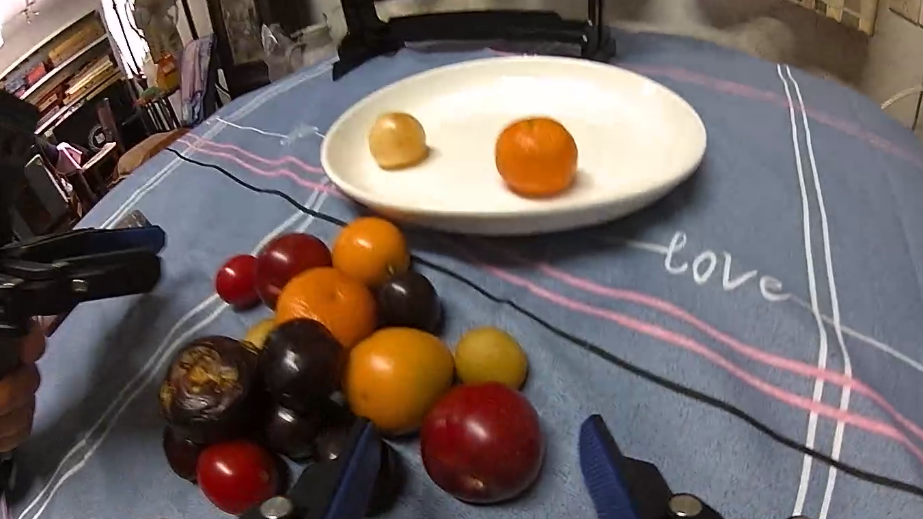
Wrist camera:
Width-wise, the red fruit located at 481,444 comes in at 1.4 in.
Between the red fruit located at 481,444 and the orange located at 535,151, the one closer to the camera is the red fruit.
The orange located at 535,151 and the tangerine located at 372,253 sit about 3.9 in from each other.
